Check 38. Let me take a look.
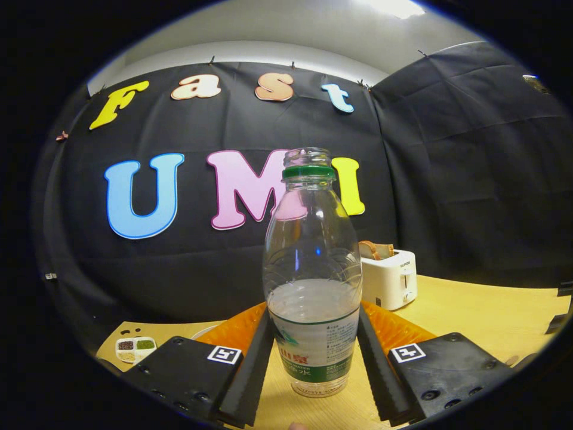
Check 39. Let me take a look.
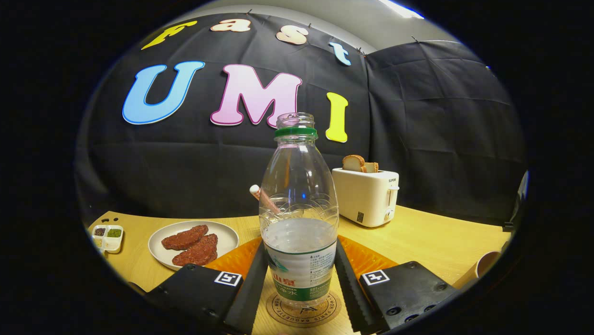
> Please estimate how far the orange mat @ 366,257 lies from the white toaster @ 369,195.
29.8 centimetres
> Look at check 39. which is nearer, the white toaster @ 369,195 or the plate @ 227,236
the plate
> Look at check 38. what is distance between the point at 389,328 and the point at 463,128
107.5 centimetres
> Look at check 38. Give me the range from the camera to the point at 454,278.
65.2 centimetres
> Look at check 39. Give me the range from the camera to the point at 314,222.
9.5 centimetres
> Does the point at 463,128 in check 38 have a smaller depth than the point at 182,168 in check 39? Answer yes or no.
no
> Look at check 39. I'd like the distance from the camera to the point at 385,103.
85.8 centimetres
